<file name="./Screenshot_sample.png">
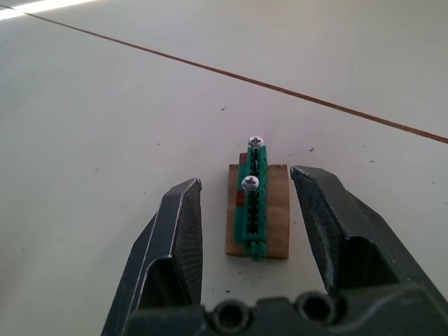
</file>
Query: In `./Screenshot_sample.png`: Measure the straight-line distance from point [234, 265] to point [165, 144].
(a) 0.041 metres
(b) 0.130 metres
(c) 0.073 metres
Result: c
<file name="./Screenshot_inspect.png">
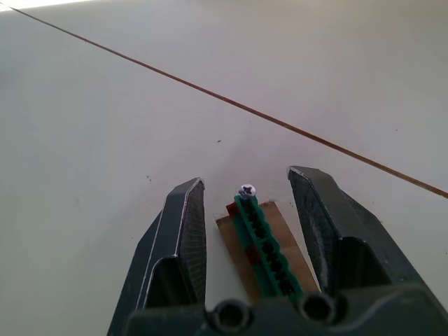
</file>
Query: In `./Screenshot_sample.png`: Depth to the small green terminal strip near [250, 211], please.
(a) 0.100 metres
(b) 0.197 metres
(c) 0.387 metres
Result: a
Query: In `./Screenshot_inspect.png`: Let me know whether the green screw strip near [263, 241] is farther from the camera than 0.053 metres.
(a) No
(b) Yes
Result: b
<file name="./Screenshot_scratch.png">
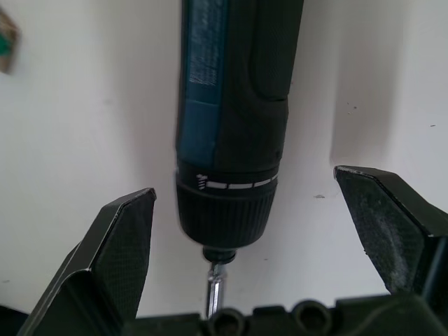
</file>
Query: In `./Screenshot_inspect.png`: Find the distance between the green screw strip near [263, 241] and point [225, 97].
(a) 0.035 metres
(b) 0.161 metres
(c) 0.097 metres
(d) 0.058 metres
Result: c
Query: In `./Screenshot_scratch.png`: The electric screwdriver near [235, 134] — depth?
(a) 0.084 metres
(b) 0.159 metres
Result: a
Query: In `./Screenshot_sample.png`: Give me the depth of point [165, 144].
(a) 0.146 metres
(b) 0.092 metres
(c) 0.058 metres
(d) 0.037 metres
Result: a
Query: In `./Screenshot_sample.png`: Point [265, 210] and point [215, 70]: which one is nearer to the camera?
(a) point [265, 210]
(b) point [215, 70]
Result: a
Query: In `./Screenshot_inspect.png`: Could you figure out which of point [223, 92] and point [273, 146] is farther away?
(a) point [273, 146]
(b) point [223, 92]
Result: b
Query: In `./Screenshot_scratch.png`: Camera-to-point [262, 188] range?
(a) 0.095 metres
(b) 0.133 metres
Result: a
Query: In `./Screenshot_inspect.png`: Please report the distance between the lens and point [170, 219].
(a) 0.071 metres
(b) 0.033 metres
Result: a
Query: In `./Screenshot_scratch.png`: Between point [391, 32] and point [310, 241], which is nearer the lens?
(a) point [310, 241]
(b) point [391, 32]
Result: b
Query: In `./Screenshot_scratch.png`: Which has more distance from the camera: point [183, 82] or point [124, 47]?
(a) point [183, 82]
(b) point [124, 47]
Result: b
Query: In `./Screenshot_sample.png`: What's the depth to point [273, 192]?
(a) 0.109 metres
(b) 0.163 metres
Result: a
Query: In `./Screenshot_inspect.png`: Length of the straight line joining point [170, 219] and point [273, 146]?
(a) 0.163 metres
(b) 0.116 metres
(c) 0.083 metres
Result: c
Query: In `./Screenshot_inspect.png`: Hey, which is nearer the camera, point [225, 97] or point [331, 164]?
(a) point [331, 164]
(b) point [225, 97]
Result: a
